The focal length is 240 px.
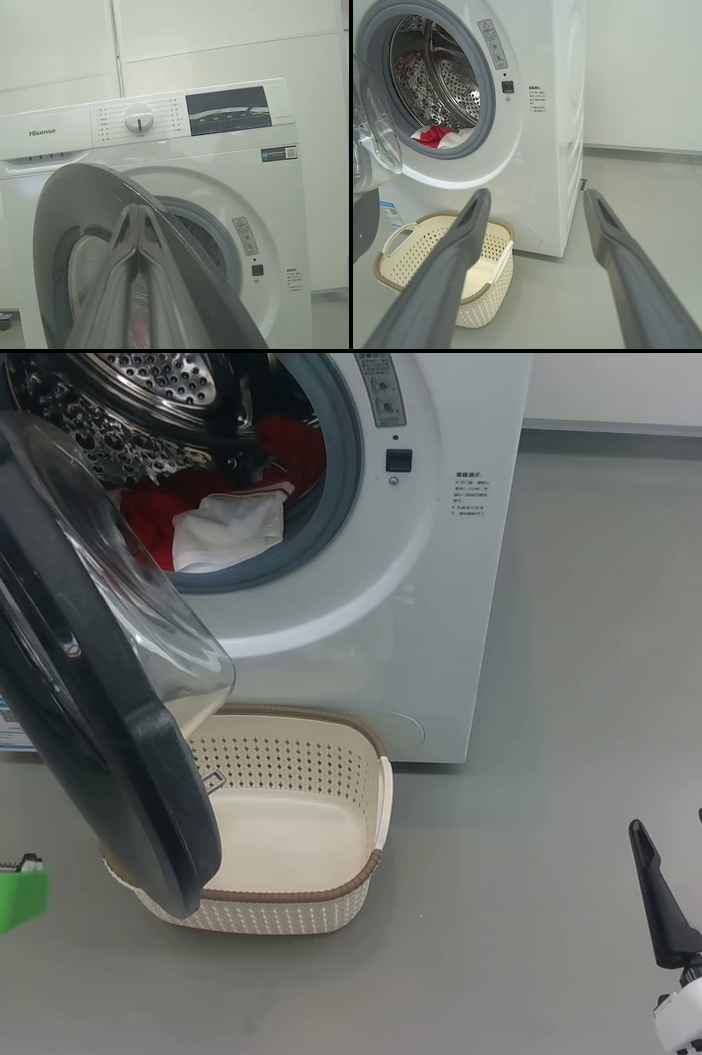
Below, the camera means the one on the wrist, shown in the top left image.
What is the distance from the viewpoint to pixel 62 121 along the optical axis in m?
0.418

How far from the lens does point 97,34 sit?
3.001 ft

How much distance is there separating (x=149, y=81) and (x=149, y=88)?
2.5 cm

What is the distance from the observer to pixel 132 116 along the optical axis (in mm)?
423

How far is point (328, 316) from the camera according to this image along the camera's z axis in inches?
38.89

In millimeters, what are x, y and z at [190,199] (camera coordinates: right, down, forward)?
(29, 46, 448)

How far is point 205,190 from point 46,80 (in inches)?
32.65

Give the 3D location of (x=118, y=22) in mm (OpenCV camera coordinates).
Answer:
(-218, -597, 930)

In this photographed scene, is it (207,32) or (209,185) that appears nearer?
(209,185)

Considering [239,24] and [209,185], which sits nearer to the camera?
[209,185]

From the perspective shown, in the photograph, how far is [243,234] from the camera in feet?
1.516

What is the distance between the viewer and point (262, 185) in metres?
0.459

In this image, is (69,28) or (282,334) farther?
(69,28)

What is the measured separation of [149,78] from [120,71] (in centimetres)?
11.8

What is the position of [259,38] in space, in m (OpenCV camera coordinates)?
(0.315, -0.515, 0.981)

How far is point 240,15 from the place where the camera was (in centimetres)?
97.0

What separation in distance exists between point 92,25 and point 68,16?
0.104 meters

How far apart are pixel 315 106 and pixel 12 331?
4.938ft

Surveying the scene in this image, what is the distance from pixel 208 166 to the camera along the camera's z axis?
0.446 metres

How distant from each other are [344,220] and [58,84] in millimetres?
1264

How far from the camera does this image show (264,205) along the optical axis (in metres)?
0.461
